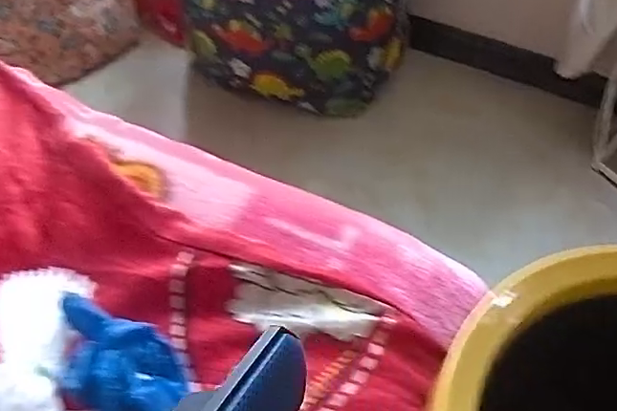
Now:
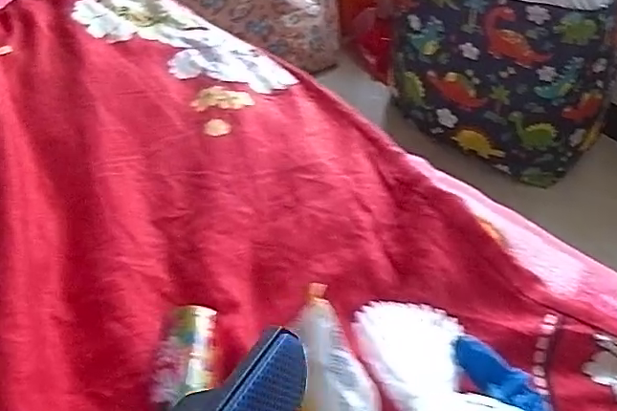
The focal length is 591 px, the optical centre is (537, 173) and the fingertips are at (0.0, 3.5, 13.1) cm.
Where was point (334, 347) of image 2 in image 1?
out of view
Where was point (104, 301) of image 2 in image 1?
out of view
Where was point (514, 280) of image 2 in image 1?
[148, 222]
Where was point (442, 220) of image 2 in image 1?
[75, 174]
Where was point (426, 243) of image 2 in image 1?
[61, 202]
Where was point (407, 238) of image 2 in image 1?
[52, 201]
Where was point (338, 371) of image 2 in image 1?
out of view
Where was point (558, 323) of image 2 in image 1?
[192, 260]
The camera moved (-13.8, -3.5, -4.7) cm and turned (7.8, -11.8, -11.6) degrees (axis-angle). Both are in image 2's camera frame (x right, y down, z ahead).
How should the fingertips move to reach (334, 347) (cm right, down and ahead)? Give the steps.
Match in image 1: out of view, so can't triangulate
Depth by eye ≈ 21.7 cm
Right of the camera ≈ -8.1 cm
Down from the camera ≈ 6.9 cm
Offset = (right, down, depth) - fingertips = (-8.1, 6.9, 21.7) - (0.0, 3.5, 13.1) = (-8.1, 3.4, 8.6) cm
Between the fingers? no
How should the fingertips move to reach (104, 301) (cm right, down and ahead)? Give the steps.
Match in image 1: out of view, so can't triangulate
Depth by eye ≈ 22.2 cm
Right of the camera ≈ -20.8 cm
Down from the camera ≈ 6.2 cm
Offset = (right, down, depth) - fingertips = (-20.8, 6.2, 22.2) - (0.0, 3.5, 13.1) = (-20.8, 2.7, 9.1) cm
Between the fingers? no
